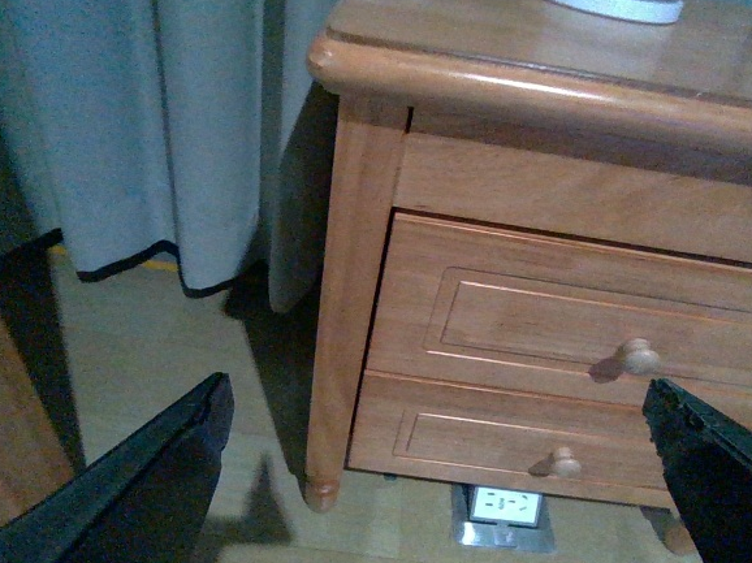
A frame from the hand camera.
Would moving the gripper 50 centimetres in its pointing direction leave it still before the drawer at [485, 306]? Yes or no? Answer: No.
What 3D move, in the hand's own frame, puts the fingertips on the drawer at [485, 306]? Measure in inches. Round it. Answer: Right 2 inches, down 5 inches, forward 9 inches.
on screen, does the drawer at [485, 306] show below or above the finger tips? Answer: Above.
